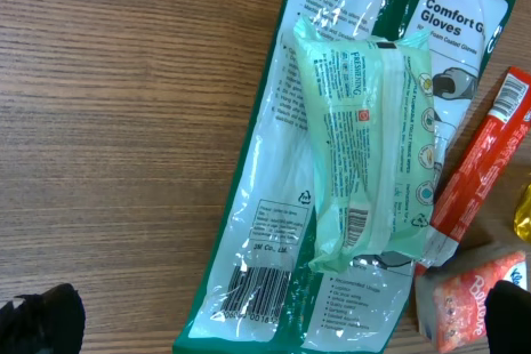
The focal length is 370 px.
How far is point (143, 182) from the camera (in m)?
0.196
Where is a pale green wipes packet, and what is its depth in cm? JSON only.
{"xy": [367, 79], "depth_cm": 17.9}
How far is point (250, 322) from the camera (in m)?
0.209
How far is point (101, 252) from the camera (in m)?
0.196
